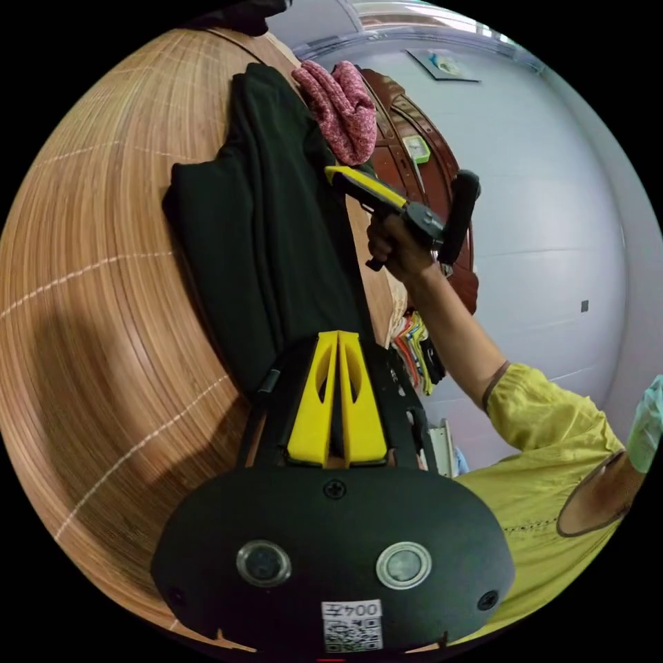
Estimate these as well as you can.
1. Find the distance between the spot at pixel 194,372 and the camera. Reply in plain English.
The estimated depth of the spot at pixel 194,372 from the camera is 9.4 cm.
2. For my depth test, please say which of the spot at pixel 307,176 and the spot at pixel 239,173 is the farther object. Reply in plain English.
From the camera's viewpoint, the farther of the spot at pixel 307,176 and the spot at pixel 239,173 is the spot at pixel 307,176.
3. Please tell me the depth of the spot at pixel 234,219 as seen from the camera. Reply in plain English.
The depth of the spot at pixel 234,219 is 11.4 cm.
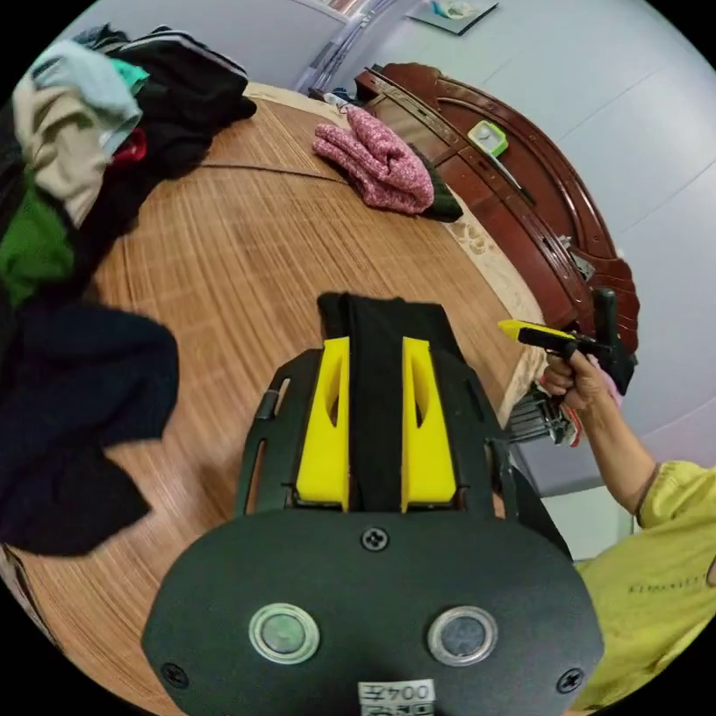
4. Find the distance between the spot at pixel 347,155 and the camera. Reply in plain English.
The estimated depth of the spot at pixel 347,155 from the camera is 65.6 cm.
5. For my depth test, please say which of the spot at pixel 202,361 and the spot at pixel 538,404 is the farther object. Reply in plain English.
From the camera's viewpoint, the farther of the spot at pixel 202,361 and the spot at pixel 538,404 is the spot at pixel 538,404.
6. Please tell me the depth of the spot at pixel 180,360 as seen from the camera. Reply in plain English.
The depth of the spot at pixel 180,360 is 28.2 cm.
